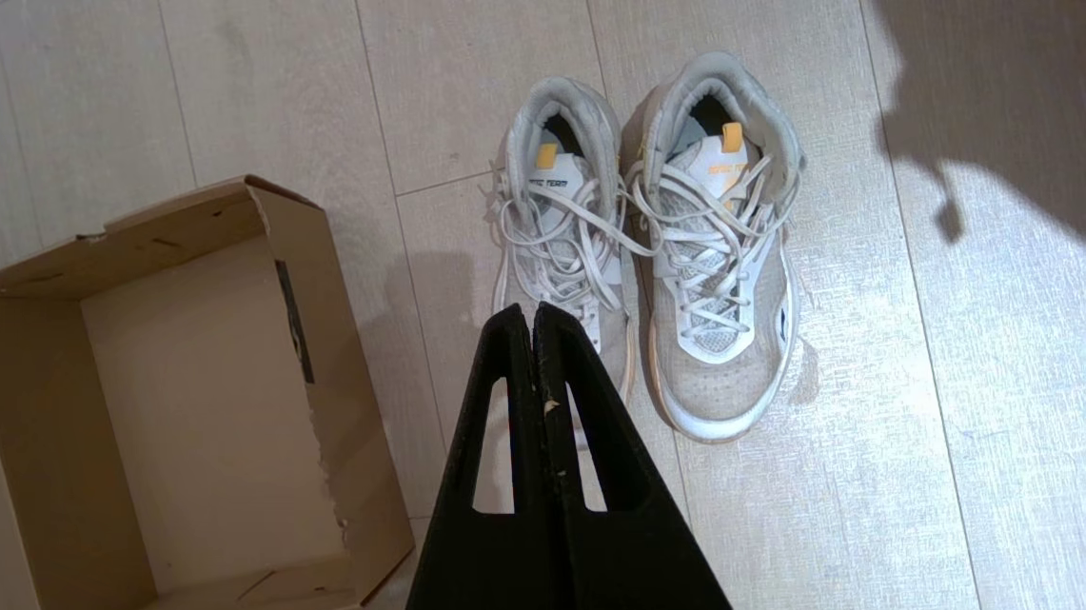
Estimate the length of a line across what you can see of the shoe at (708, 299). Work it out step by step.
Actual span ≈ 28.9 cm
Edge pixels: (702, 440), (721, 53)
Apparent span = sqrt((721 - 702)^2 + (440 - 53)^2) = 387 px
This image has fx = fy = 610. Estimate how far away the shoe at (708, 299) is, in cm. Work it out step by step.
Distance from the camera = focal length * actual span / apparent span = 610 * 28.9 / 387 = 45.6 cm
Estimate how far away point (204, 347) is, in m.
0.632
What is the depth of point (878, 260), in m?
0.468
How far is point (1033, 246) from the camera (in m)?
0.443
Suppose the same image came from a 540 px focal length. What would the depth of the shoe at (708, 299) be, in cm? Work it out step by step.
Distance from the camera = focal length * actual span / apparent span = 540 * 28.9 / 387 = 40.3 cm
